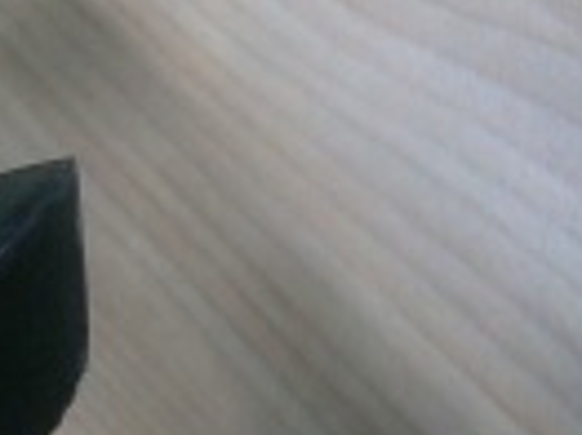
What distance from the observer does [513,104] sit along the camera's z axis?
0.517 feet

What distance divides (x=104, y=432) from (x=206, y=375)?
0.017 m

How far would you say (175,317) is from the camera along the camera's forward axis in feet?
0.507

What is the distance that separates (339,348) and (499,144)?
4.2 centimetres

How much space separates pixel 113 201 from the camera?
16.7cm

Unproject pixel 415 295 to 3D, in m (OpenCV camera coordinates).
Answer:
(0.019, 0.012, 0.146)

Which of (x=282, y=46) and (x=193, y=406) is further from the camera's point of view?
(x=282, y=46)

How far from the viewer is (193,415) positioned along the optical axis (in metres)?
0.146

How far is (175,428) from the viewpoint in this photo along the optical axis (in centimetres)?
14.6

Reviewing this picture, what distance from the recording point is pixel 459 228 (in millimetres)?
150

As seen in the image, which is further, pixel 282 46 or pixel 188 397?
pixel 282 46

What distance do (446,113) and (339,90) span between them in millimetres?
19

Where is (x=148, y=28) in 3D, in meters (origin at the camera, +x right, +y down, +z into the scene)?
(-0.026, -0.036, 0.183)

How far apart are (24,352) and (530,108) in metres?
0.100

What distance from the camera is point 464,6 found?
16.9cm

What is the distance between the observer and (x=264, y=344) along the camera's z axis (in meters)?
0.149

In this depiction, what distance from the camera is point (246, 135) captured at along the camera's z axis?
0.549 ft

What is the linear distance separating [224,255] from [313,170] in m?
0.020

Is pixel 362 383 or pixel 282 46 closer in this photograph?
pixel 362 383

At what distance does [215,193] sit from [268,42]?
0.103 ft

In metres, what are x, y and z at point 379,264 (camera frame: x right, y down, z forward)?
(0.014, 0.007, 0.150)
